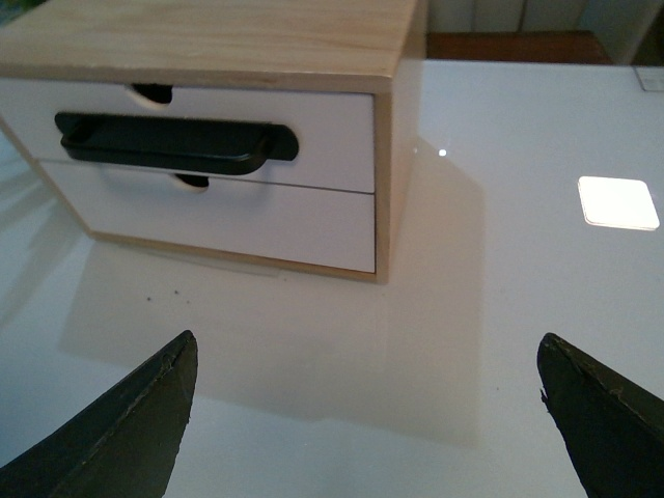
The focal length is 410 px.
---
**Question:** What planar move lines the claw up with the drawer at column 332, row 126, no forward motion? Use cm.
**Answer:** 0.9 cm left, then 0.6 cm up

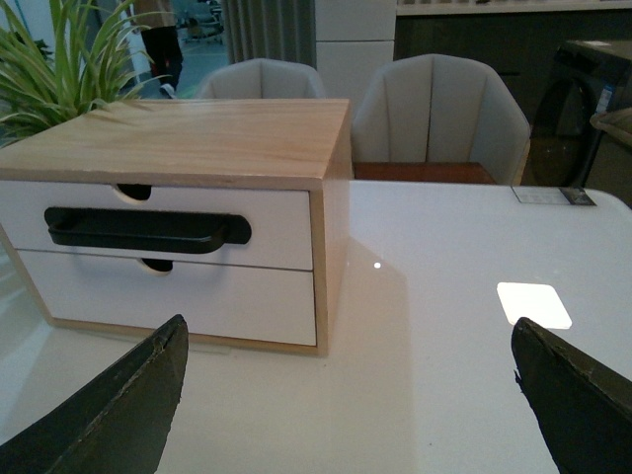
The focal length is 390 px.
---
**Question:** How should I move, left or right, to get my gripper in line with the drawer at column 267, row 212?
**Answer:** Left

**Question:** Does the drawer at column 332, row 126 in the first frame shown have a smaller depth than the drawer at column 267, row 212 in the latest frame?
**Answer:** Yep

